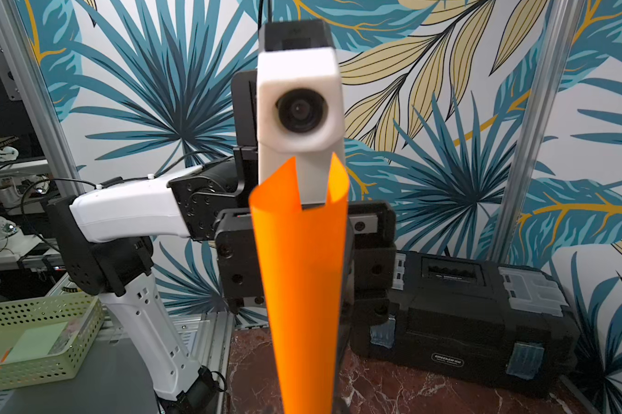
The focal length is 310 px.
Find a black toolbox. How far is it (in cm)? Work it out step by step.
Position in the image: (481, 322)
Edges: (456, 377), (482, 261)
Apparent size = sqrt((482 - 456)^2 + (377 - 261)^2) = 119 px
Physical size: about 24.1 cm
Distance = focal length * physical size / apparent size = 310 * 24.1 / 119 = 62.8 cm
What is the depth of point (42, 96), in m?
0.584
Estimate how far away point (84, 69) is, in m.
0.582
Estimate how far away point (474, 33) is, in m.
0.606
